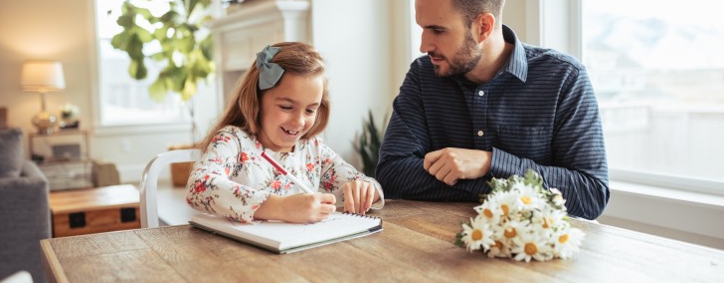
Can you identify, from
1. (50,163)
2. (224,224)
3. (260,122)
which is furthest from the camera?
(50,163)

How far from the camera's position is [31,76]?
20.7 feet

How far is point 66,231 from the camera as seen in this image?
155 inches

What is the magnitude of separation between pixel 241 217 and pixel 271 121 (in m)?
0.36

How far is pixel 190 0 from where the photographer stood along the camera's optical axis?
4965mm

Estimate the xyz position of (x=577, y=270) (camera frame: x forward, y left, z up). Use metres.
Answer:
(1.05, -0.32, -0.19)

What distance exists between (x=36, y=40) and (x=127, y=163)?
1.46 meters

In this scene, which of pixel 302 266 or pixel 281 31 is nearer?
pixel 302 266

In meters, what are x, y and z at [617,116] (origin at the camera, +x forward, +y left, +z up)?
(2.68, -0.97, 0.10)

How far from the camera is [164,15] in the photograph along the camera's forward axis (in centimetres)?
493

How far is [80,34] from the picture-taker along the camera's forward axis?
22.5ft

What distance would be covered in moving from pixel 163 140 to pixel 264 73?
590cm

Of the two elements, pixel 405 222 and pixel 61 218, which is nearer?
pixel 405 222

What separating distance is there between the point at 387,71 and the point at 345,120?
350 millimetres

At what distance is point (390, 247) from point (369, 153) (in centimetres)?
247

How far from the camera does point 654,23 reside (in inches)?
99.4

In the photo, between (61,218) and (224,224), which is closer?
(224,224)

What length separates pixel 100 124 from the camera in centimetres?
699

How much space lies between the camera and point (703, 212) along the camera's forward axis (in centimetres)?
214

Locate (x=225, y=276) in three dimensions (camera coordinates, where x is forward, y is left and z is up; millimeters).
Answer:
(1053, 204, -201)

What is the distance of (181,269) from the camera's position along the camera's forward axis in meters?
1.10

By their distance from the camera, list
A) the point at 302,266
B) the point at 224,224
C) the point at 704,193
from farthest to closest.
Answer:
the point at 704,193, the point at 224,224, the point at 302,266

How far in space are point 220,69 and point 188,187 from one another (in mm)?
3606
